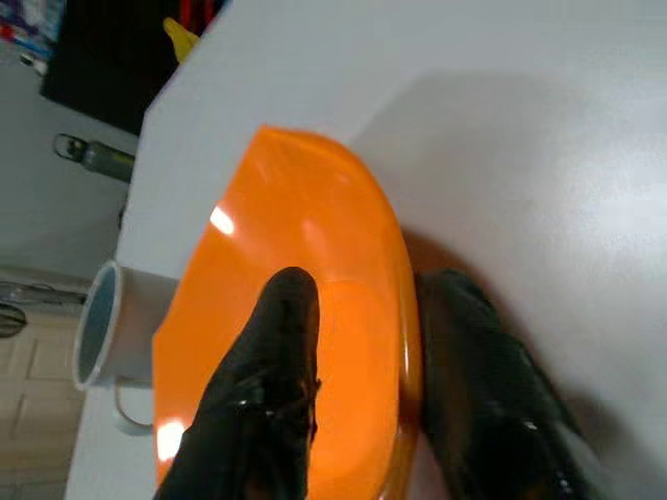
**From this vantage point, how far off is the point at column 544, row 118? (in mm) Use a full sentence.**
Along the camera's viewing axis, the point at column 544, row 118 is 135 mm out.

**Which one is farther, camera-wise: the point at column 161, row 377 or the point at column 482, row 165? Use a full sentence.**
Ranking the point at column 161, row 377 and the point at column 482, row 165 by depth, the farther comes out as the point at column 161, row 377.

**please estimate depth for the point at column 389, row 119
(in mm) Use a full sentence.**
From the lens, the point at column 389, row 119 is about 200 mm away.

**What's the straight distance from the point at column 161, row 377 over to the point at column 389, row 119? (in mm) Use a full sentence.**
Taking depth into account, the point at column 161, row 377 and the point at column 389, row 119 are 190 mm apart.

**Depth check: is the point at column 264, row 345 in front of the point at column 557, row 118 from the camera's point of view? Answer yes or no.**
yes

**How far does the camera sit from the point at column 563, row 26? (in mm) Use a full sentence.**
The point at column 563, row 26 has a depth from the camera of 137 mm.

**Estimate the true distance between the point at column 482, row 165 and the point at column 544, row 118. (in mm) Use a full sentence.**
A straight line from the point at column 482, row 165 to the point at column 544, row 118 would be 24 mm long.

